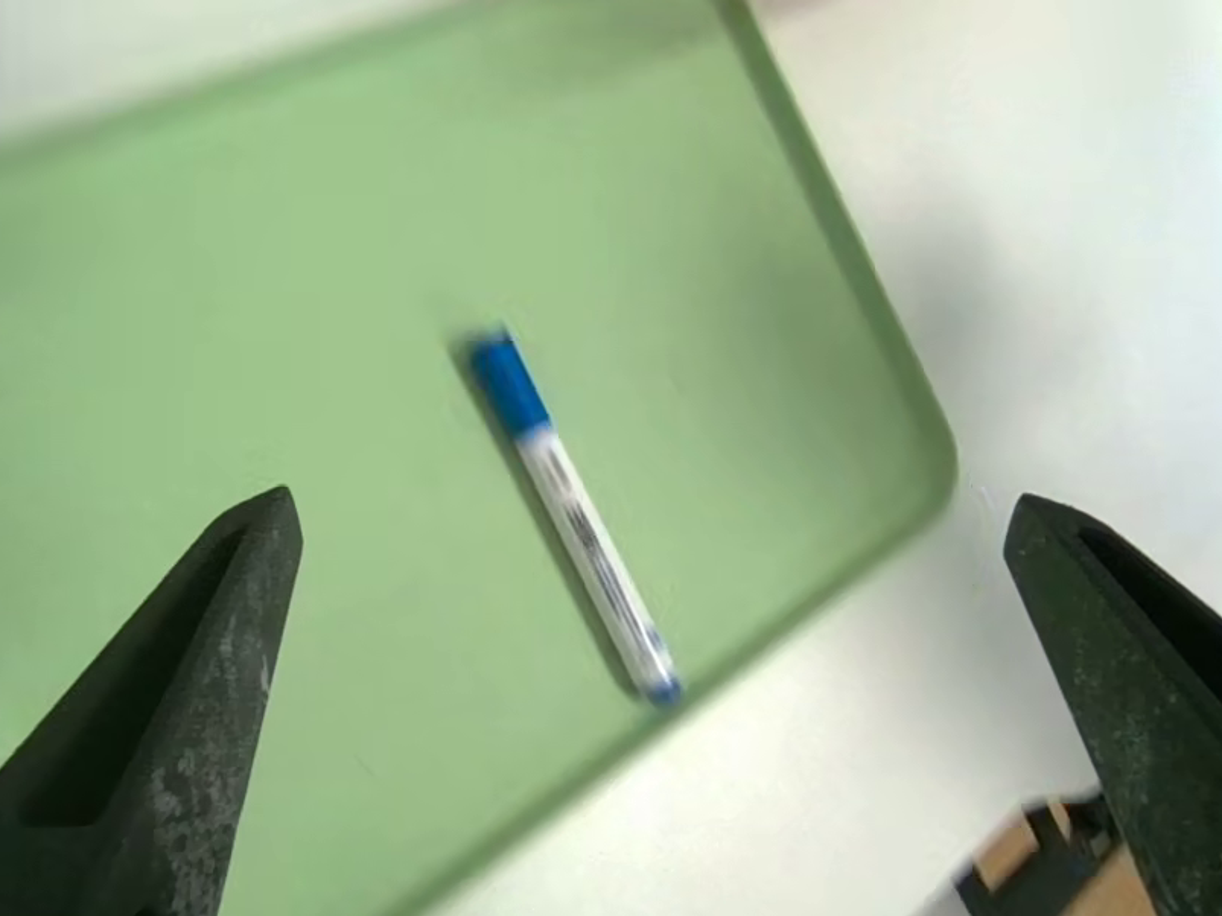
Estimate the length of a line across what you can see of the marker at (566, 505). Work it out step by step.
Real span ≈ 14.6 cm
Opposite edges: (481, 335), (665, 703)
Apparent span = √((665 - 481)² + (703 - 335)²) = 411 px
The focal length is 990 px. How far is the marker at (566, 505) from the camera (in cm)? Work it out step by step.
Distance = focal length · real span / apparent span = 990 · 14.6 / 411 = 35.2 cm
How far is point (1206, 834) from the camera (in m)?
0.09
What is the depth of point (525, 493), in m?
0.35
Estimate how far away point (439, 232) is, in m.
0.35
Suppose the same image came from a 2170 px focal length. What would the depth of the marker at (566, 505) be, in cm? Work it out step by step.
Distance = focal length · real span / apparent span = 2170 · 14.6 / 411 = 77.1 cm
